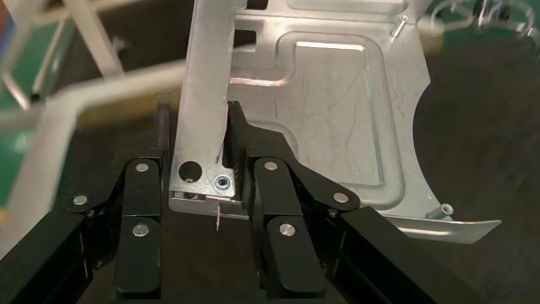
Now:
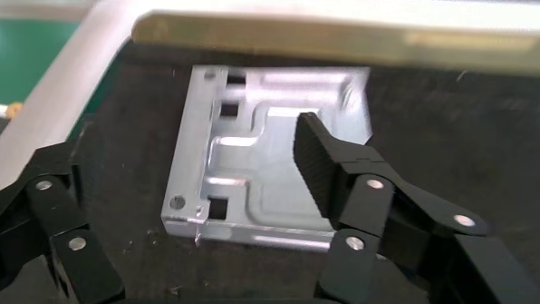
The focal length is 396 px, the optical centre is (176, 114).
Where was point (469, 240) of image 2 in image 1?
on the gripper
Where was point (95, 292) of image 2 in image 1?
on the gripper
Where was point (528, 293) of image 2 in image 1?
on the gripper
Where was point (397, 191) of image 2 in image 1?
on the gripper
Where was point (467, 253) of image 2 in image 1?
on the gripper
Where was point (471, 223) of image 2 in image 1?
on the gripper
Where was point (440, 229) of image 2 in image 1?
on the gripper
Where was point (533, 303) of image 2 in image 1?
on the gripper
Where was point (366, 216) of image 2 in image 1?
on the gripper
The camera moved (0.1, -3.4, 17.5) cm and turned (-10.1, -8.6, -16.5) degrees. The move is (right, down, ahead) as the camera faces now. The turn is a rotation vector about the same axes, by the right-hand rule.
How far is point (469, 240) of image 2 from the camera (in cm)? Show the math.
Match in image 1: it moves with the camera, so can't triangulate
Depth by eye ≈ 9.0 cm
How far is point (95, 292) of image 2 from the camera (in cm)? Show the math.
Match in image 1: it moves with the camera, so can't triangulate
Depth by eye ≈ 7.6 cm
